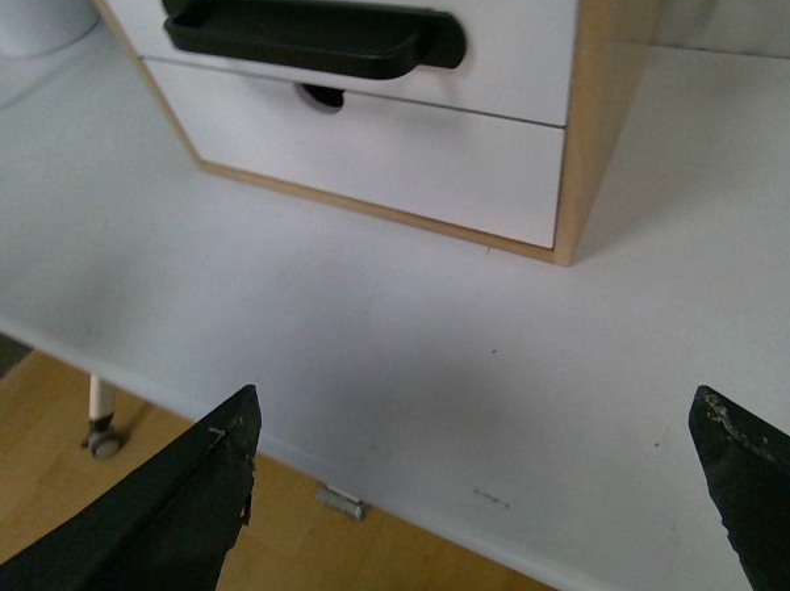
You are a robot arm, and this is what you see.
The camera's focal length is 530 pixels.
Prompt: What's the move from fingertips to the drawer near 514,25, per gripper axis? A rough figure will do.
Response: Right by 3cm / up by 5cm / forward by 19cm

